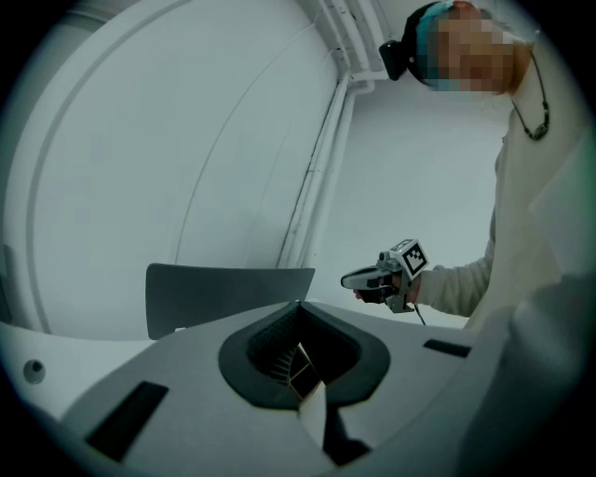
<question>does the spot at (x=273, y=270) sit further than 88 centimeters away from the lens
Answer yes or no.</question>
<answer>No</answer>
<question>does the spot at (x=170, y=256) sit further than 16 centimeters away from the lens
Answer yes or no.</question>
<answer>Yes</answer>
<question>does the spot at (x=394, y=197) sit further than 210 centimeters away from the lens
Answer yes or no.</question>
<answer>No</answer>
